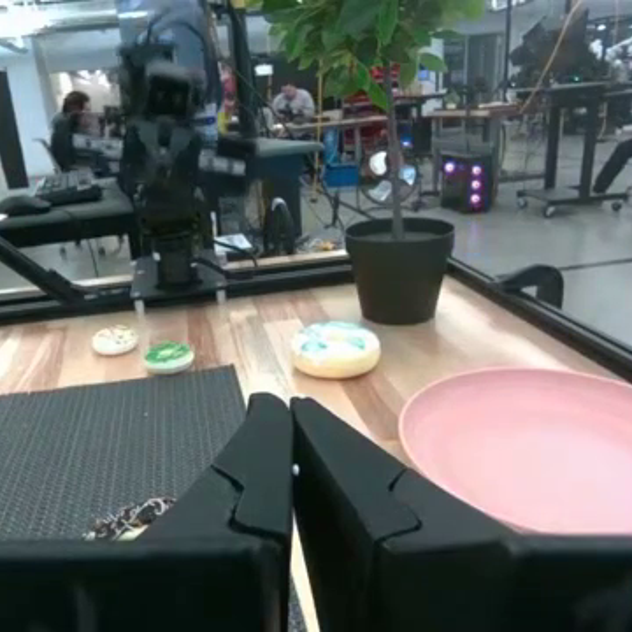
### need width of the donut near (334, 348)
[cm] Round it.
8

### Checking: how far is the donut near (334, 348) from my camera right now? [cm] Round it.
51

